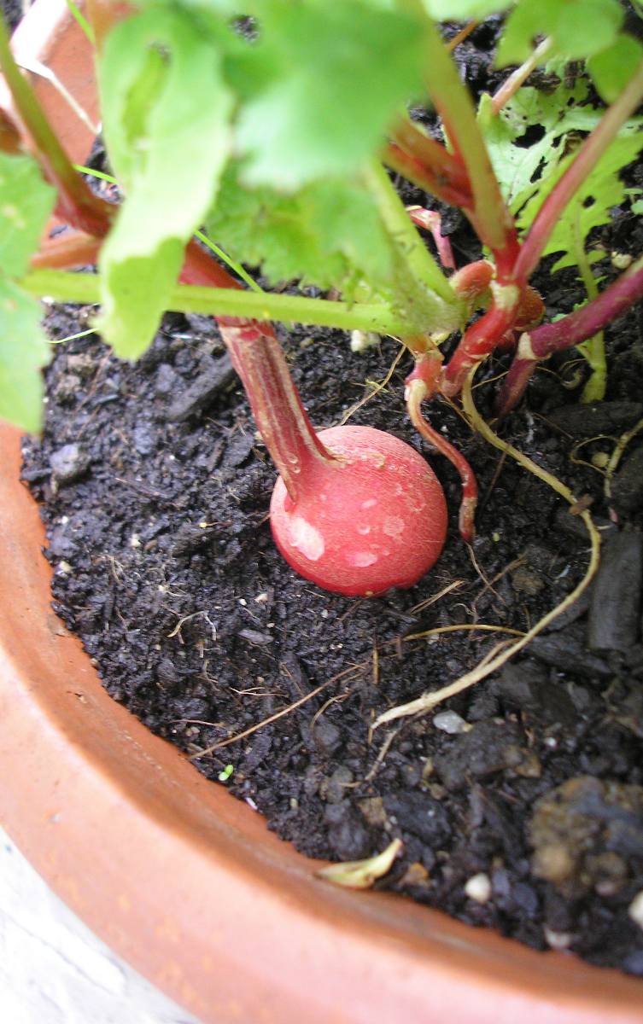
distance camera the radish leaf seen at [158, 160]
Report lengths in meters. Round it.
0.13 m

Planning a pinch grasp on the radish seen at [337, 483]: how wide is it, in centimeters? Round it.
3 cm

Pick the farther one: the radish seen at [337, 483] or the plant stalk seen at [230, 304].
The radish

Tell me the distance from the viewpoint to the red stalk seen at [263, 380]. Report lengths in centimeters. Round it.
19 cm

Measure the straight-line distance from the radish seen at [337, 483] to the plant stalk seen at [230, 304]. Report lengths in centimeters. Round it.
5 cm

